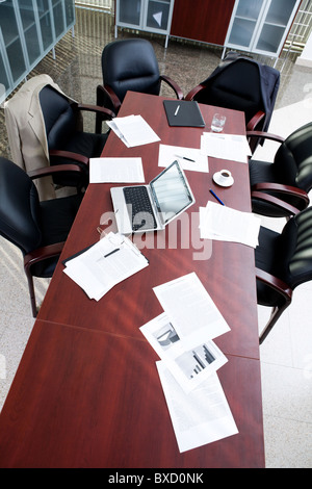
Operator: Work out how far the white paper document seen at [197, 411] is from the camera's viewpoint.
Robot: About 1.20 m from the camera.
Operator: How much distance separates the camera from the open laptop seen at [152, 202]?
Robot: It's 1.68 m away.
Operator: Guess how far the spot at [42, 388] is from the lens.
Robot: 1.19 m or so.
Operator: How much larger is the depth of the laptop keyboard seen at [139, 208] than that of the spot at [215, 372]?
Robot: 0.37 m.
Operator: What's nearer the camera in this picture, the printed document with photo seen at [182, 353] or the spot at [130, 51]?
Robot: It looks like the printed document with photo seen at [182, 353] is nearer.
Operator: How far from the laptop keyboard seen at [139, 208] is the white paper document seen at [197, 411]?
Robot: About 0.80 m apart.
Operator: The printed document with photo seen at [182, 353] and the open laptop seen at [152, 202]: distance?
Robot: ~0.65 m
Operator: What is the distance between the camera and the spot at [212, 157]?
Robot: 1.97 m.
